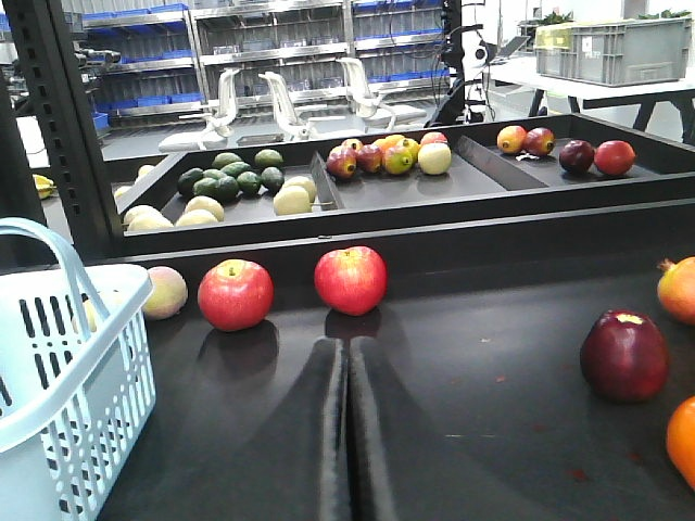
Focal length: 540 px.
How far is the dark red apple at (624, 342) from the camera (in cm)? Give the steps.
True size ≈ 8.4 cm
Edge pixels: (624, 310), (624, 402)
Apparent size = 402 - 310 = 92 px
Distance from the camera = focal length × true size / apparent size = 540 × 8.4 / 92 = 49.3 cm
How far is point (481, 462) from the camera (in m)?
0.465
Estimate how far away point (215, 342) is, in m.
0.705
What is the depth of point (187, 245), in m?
0.920
